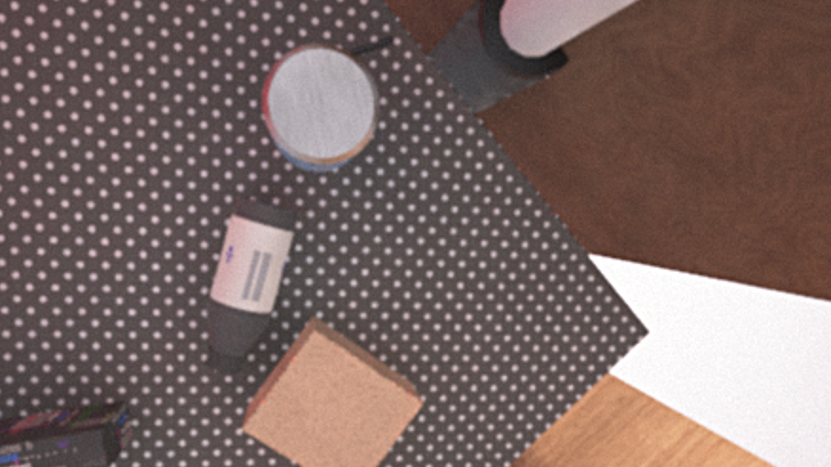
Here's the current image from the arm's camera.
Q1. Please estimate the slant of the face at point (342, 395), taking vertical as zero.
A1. around 90°

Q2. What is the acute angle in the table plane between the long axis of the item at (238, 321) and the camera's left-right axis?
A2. around 73°

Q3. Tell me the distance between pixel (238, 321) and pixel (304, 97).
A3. around 175 mm

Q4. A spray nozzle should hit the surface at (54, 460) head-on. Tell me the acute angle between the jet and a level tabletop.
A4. around 90°

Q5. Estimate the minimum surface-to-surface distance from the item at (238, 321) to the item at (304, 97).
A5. around 35 mm

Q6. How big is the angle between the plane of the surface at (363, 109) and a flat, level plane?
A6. around 2°

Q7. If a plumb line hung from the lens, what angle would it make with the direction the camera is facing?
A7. around 12°

